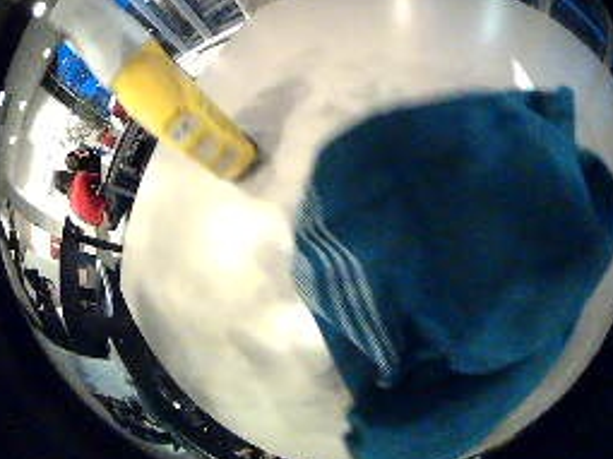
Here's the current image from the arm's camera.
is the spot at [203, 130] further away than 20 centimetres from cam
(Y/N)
N.
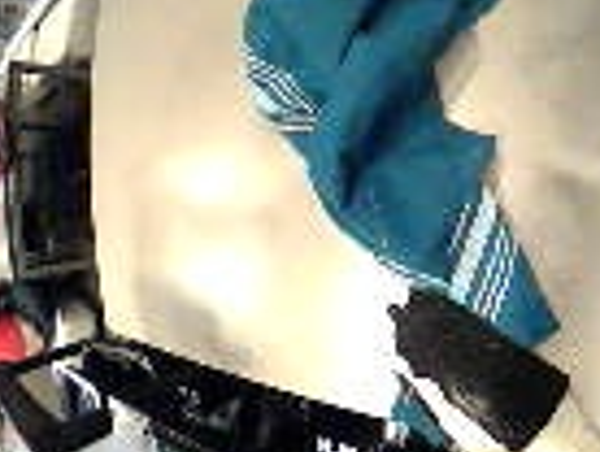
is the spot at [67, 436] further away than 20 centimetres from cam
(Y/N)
Y.
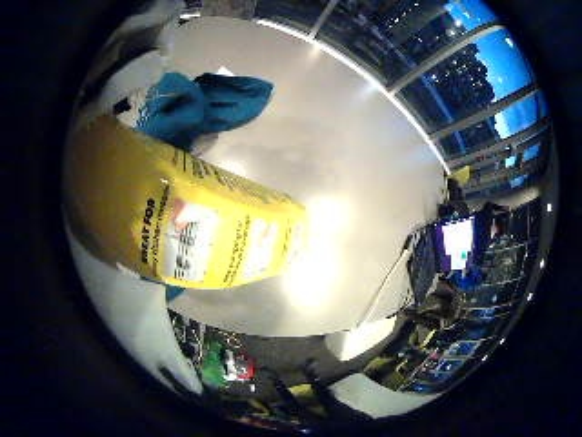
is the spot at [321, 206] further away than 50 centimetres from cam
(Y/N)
N.
